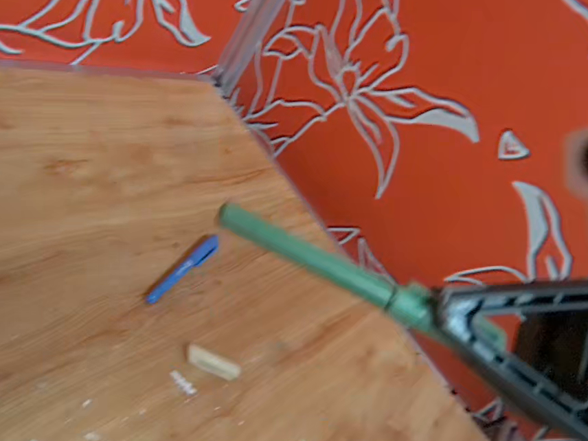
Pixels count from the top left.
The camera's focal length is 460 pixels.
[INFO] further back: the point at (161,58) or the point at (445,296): the point at (161,58)
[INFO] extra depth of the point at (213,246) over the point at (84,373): 18.6 cm
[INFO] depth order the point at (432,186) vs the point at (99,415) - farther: the point at (432,186)
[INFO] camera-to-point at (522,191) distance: 67.3 cm
